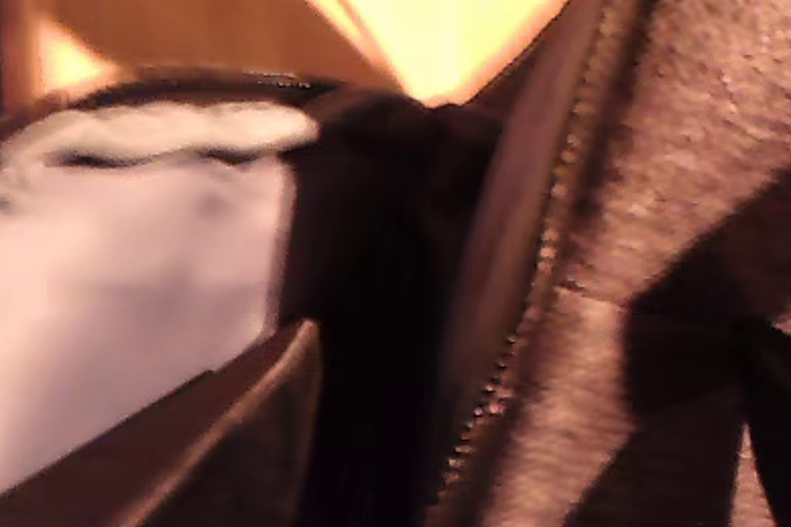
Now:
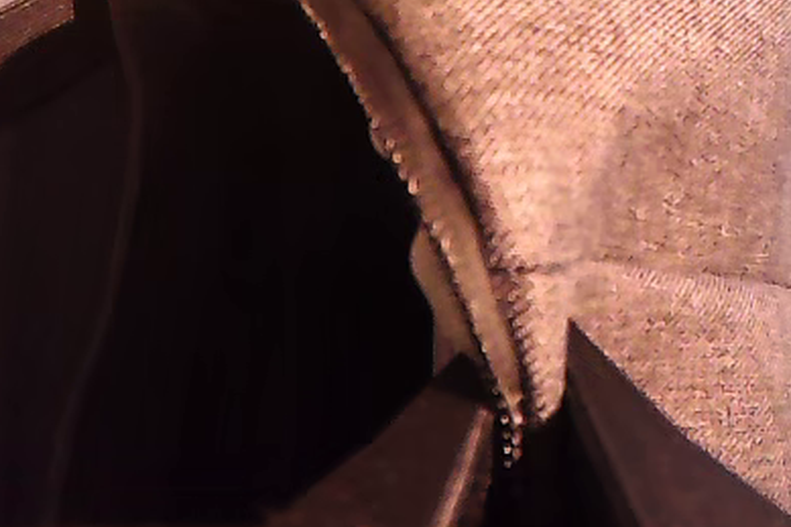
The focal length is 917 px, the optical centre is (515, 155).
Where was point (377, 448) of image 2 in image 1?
on the gripper
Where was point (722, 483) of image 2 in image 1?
on the gripper
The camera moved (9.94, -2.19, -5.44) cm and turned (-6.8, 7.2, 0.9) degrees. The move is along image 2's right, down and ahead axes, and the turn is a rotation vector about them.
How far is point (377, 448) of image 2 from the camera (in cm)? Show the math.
In image 1: it moves with the camera, so can't triangulate
Depth ≈ 9.2 cm
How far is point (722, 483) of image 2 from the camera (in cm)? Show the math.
In image 1: it moves with the camera, so can't triangulate
Depth ≈ 8.6 cm
